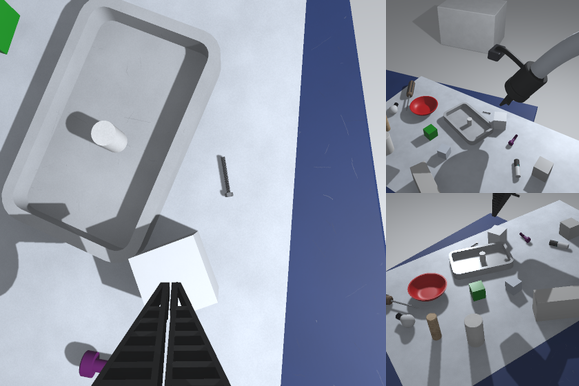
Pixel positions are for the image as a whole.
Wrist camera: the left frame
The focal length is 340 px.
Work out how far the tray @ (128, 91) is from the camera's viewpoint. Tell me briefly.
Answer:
It's roughly 22.8 centimetres from the lens.
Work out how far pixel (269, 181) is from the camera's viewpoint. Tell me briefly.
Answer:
It's roughly 22.0 centimetres from the lens.
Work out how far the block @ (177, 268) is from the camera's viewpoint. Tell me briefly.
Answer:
It's roughly 18.4 centimetres from the lens.
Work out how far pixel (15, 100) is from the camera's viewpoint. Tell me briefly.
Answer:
It's roughly 23.8 centimetres from the lens.
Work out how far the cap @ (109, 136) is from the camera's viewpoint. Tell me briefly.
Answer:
It's roughly 20.2 centimetres from the lens.
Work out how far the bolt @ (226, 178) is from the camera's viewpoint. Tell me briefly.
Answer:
It's roughly 21.9 centimetres from the lens.
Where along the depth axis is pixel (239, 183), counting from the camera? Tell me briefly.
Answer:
Pixel (239, 183) sits about 22.1 centimetres away.
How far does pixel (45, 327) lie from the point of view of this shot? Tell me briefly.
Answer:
It's about 22.8 centimetres away.
